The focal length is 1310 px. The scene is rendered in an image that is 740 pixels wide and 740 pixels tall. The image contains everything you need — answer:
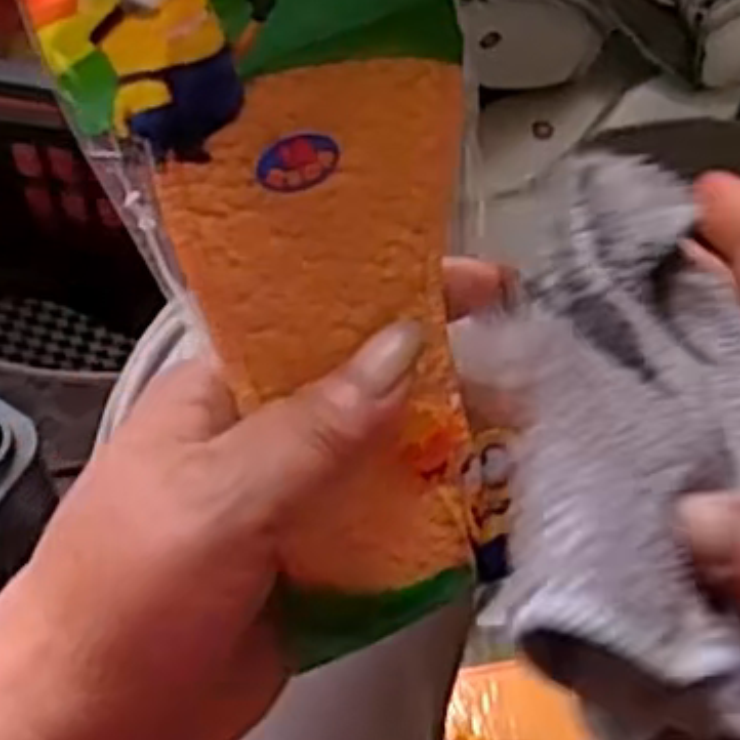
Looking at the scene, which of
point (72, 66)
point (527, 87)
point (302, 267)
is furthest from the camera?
point (527, 87)

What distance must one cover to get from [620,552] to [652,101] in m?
0.740

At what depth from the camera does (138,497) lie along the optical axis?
0.268m

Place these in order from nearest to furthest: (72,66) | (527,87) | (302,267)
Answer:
1. (72,66)
2. (302,267)
3. (527,87)

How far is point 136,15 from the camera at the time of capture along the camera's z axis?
0.827 ft

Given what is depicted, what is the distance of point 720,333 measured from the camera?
305 millimetres

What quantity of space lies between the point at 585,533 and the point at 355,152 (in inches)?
3.65

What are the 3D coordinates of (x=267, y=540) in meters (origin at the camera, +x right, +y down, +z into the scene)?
(-0.021, 0.034, 0.269)

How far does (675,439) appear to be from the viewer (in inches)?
10.73

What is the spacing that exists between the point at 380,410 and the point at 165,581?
2.33 inches

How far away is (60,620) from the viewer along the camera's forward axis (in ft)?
0.887

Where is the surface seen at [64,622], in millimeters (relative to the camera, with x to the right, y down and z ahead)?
(-63, 51, 270)

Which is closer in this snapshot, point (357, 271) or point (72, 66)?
point (72, 66)

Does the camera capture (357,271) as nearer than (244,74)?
No

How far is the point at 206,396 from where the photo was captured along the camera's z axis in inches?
11.37

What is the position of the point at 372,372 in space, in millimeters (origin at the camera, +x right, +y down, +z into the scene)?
(0, 0, 286)

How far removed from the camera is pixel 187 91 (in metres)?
0.258

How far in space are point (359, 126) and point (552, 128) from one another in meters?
0.701

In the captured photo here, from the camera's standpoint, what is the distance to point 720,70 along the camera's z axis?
930 millimetres

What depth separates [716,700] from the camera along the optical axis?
263 mm

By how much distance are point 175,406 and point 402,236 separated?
6.3 cm

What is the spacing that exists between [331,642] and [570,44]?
0.699 metres

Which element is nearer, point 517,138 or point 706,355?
point 706,355
